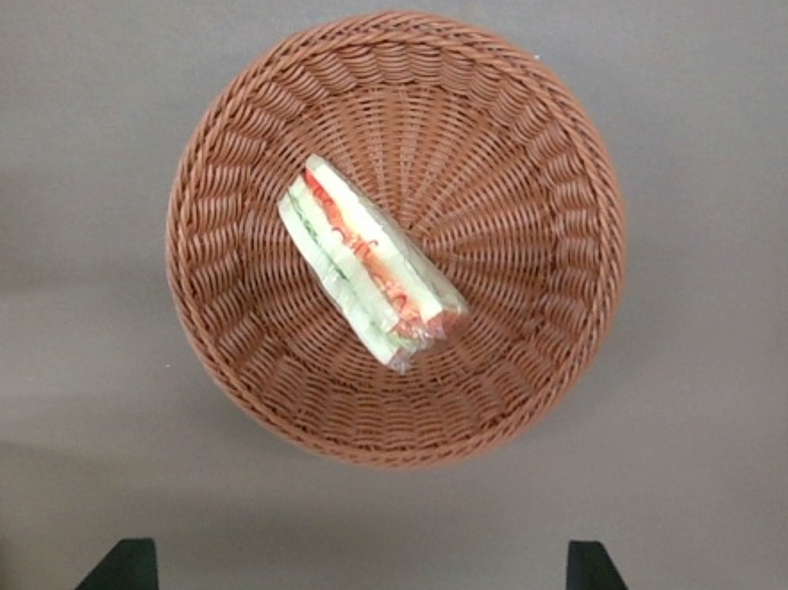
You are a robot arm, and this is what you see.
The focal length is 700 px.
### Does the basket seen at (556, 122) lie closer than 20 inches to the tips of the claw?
yes

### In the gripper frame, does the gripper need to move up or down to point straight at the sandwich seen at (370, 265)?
up

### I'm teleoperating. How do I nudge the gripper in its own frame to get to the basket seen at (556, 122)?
3.9 inches right, 5.2 inches up, 11.3 inches forward

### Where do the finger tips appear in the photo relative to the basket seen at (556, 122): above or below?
below

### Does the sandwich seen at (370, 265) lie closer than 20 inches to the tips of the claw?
yes

